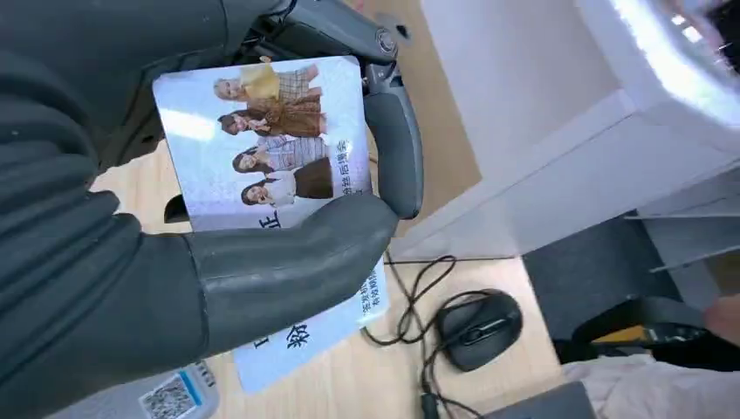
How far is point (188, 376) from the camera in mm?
222

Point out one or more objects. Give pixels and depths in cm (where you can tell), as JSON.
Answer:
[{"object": "mouse", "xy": [477, 326]}, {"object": "QR label", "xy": [170, 396], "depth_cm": 21.4}, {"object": "card", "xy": [262, 139]}]
